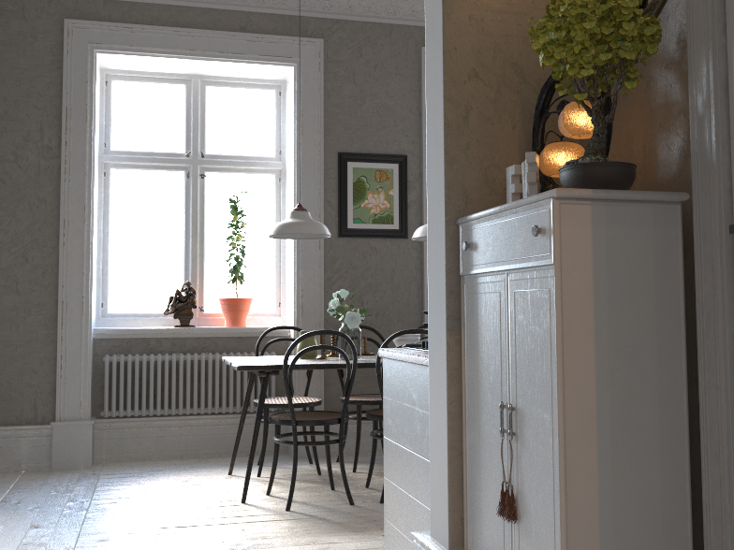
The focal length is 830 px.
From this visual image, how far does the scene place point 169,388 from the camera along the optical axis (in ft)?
19.1

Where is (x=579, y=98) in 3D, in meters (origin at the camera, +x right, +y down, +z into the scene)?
(0.54, -0.45, 2.10)

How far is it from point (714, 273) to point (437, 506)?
45.5 inches

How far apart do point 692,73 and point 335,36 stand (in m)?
4.30

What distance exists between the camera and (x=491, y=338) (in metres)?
2.32

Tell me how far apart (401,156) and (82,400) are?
2.77 meters

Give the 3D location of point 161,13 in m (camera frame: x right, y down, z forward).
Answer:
(-1.42, -1.81, 5.70)

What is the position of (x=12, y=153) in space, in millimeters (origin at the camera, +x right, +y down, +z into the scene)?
(-2321, -795, 5420)

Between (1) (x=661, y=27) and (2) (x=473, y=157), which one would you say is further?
(2) (x=473, y=157)

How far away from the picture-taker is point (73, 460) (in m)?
5.38

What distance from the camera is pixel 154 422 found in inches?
226

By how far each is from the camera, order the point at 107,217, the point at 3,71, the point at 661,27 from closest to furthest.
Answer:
the point at 661,27, the point at 3,71, the point at 107,217

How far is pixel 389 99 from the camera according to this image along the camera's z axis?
6076 mm

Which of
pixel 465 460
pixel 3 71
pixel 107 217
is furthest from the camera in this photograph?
pixel 107 217

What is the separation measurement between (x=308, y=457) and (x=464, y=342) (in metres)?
3.26

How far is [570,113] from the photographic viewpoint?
2.28m

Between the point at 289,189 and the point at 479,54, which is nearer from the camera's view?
the point at 479,54

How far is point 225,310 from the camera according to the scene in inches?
233

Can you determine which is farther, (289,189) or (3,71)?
(289,189)

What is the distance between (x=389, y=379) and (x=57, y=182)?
3189 mm

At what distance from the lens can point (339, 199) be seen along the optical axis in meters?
5.94

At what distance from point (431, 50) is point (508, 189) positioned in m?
0.58

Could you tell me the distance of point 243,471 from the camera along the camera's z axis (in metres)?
5.28
